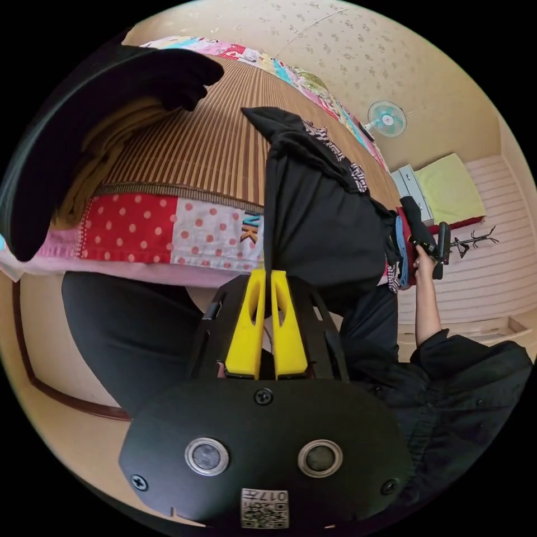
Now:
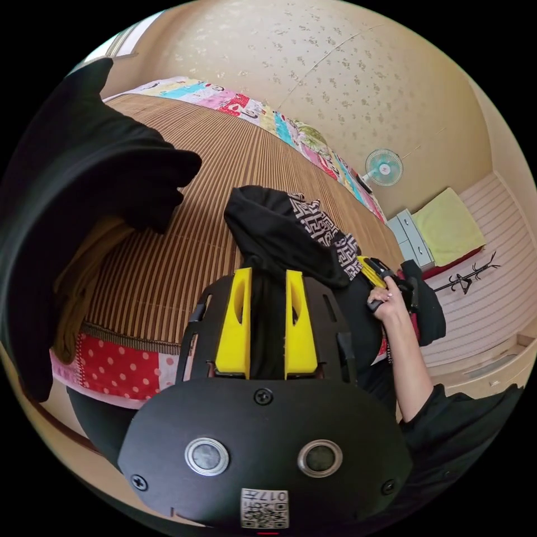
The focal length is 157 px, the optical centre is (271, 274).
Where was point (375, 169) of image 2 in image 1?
[377, 119]
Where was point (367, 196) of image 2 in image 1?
[368, 142]
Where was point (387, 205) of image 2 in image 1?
[389, 158]
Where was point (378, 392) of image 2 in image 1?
[382, 313]
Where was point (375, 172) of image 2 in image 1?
[377, 121]
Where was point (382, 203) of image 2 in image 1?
[385, 154]
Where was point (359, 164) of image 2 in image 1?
[362, 112]
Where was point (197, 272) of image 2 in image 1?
[218, 144]
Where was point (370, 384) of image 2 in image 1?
[374, 304]
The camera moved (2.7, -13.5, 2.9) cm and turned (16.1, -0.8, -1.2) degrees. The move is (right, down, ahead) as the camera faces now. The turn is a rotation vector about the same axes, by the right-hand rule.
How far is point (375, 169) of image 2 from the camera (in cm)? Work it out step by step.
Match in image 1: (377, 119)
Lens distortion: too large to triangulate
Depth by eye ~ 111.5 cm
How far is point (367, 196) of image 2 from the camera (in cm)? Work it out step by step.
Match in image 1: (368, 142)
Lens distortion: too large to triangulate
Depth by eye ~ 114.2 cm
